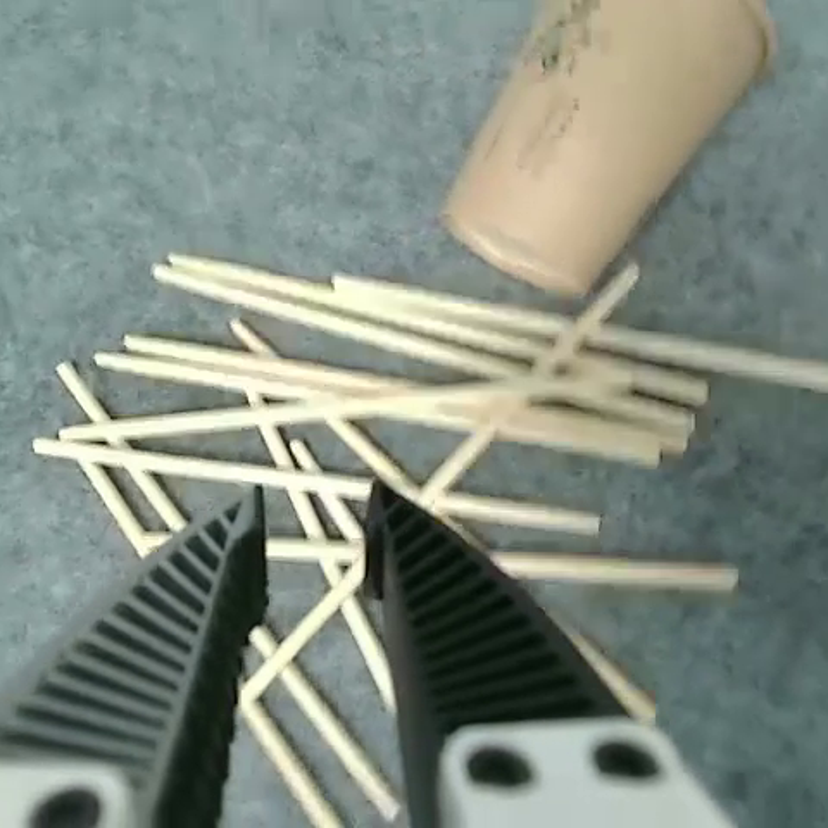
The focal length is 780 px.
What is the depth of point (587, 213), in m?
0.225
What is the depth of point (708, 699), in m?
0.246
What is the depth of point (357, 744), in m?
0.260
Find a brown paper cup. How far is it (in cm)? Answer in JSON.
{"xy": [618, 87], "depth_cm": 21.6}
